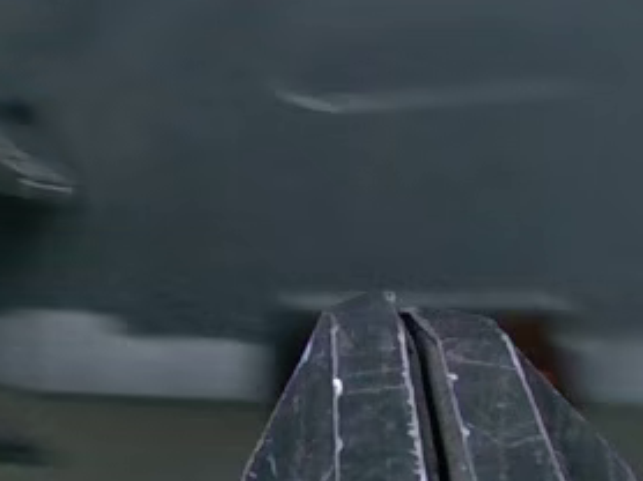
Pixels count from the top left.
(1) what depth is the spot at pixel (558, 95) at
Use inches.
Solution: The depth of the spot at pixel (558, 95) is 6.2 in.
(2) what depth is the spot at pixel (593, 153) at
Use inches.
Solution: The depth of the spot at pixel (593, 153) is 5.7 in.
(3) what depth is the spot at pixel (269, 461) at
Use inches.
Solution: The depth of the spot at pixel (269, 461) is 2.7 in.
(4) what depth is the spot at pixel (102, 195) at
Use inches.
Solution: The depth of the spot at pixel (102, 195) is 6.2 in.
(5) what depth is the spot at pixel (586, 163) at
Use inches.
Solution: The depth of the spot at pixel (586, 163) is 5.7 in.
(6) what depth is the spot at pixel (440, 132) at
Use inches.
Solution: The depth of the spot at pixel (440, 132) is 6.2 in.
